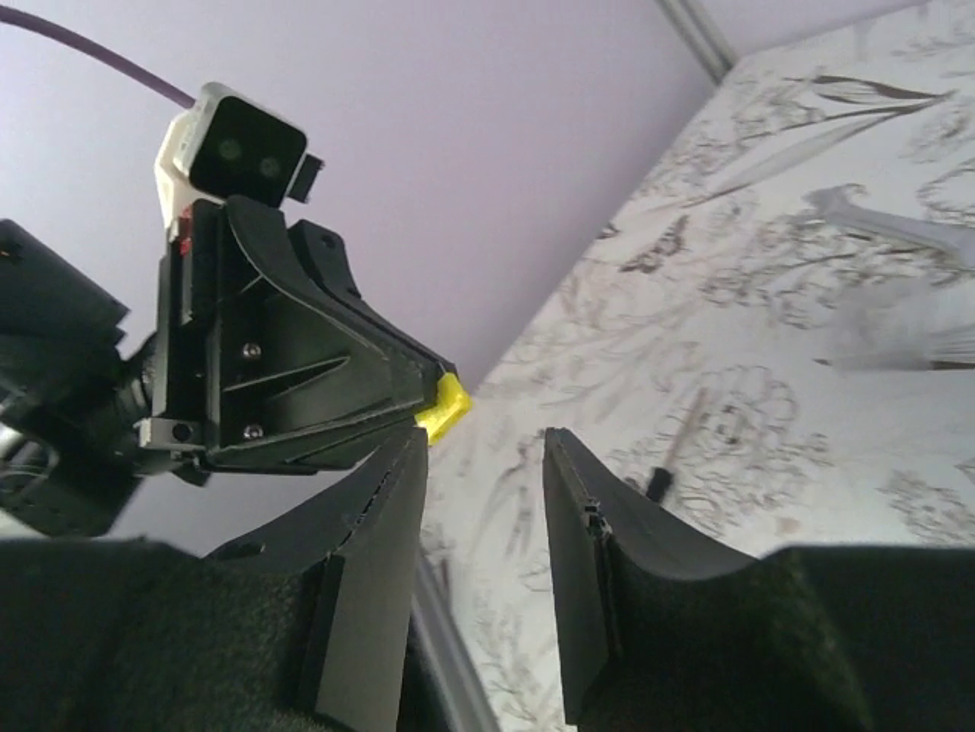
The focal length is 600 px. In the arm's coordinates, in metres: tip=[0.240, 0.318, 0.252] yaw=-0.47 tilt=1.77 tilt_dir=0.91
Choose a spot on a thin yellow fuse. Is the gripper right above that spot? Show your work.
Thin yellow fuse: pixel (444, 409)
Going straight down, the gripper lands: below the image
Offset right in the image: about -0.010 m
Offset up in the image: about 0.021 m
Image right, in the arm's axes = (cos(yaw), sin(yaw)) = (cos(-0.47), sin(-0.47)) = (0.892, -0.453)
Image up, in the arm's axes = (-sin(yaw), cos(yaw)) = (0.453, 0.892)
Move = offset right * image right + offset up * image up = -0.010 * (0.892, -0.453) + 0.021 * (0.453, 0.892) = (0.001, 0.023) m
New position = tip + move = (0.240, 0.318) + (0.001, 0.023) = (0.241, 0.341) m
Length of the move = sqrt(0.001^2 + 0.023^2) = 0.023 m
Lined up (within 0.02 m)? 0.023 >= 0.02, so no
